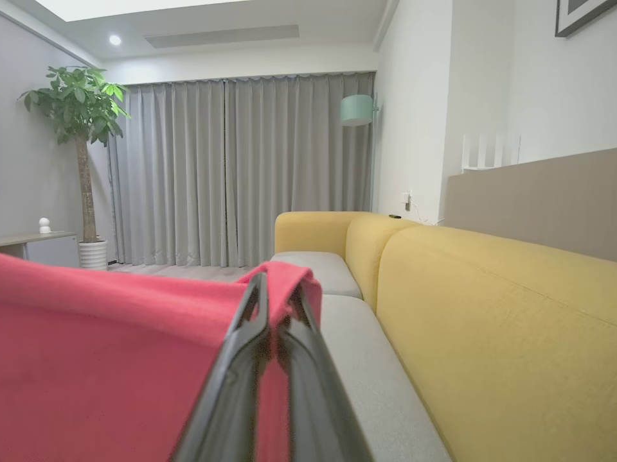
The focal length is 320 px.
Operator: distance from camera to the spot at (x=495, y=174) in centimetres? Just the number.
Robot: 116.1
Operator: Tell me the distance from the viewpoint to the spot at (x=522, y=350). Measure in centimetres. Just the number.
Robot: 45.3
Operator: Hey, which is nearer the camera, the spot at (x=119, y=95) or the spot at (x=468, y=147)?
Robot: spot at (x=468, y=147)
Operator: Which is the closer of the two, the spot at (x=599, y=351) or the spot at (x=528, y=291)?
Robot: spot at (x=599, y=351)
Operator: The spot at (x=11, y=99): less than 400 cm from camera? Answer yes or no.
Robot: yes
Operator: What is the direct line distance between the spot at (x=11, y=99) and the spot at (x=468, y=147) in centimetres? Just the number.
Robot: 316.7
